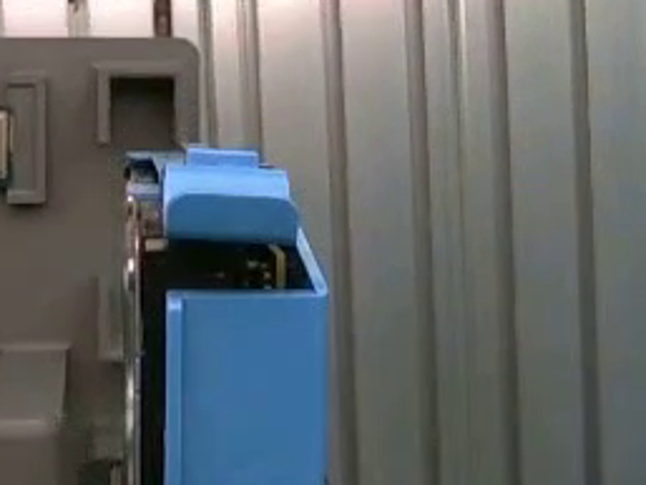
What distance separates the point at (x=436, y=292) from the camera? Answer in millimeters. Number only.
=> 502
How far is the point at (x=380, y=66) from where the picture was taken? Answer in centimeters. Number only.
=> 48.1
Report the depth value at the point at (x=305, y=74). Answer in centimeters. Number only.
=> 47.4
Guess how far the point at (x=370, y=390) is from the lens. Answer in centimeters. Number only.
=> 50.1
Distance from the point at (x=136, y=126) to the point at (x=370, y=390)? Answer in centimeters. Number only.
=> 17.0
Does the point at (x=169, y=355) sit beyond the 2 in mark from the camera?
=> yes
